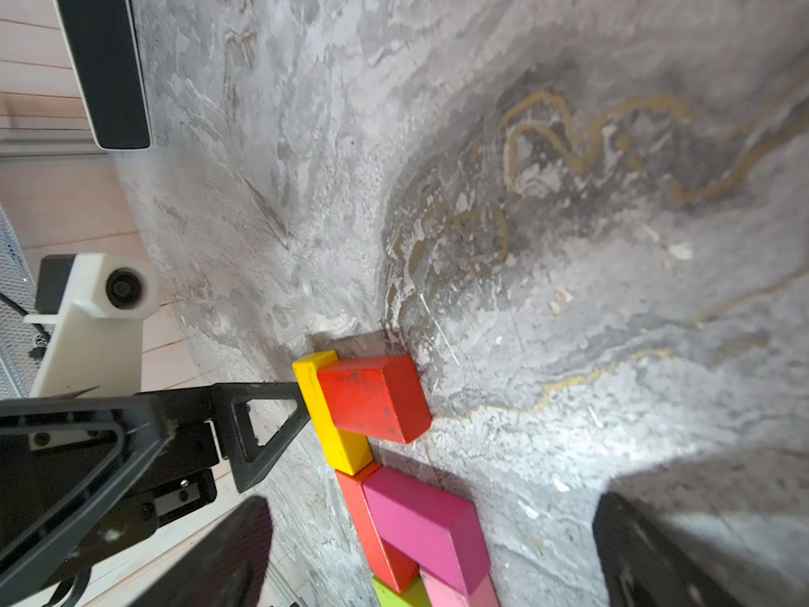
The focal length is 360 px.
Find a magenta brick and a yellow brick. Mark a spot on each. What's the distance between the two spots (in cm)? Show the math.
Magenta brick: pixel (429, 522), depth ≈ 13.9 cm
Yellow brick: pixel (347, 449), depth ≈ 18.1 cm
Offset across the image ≈ 4.4 cm
Depth offset = 18.1 − 13.9 = 4.2 cm
Distance = √(offset across the image² + depth offset²) = √(4.4² + 4.2²) = 6.1 cm
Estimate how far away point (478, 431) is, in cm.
12.5
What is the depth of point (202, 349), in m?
0.459
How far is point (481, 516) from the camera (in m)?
0.140
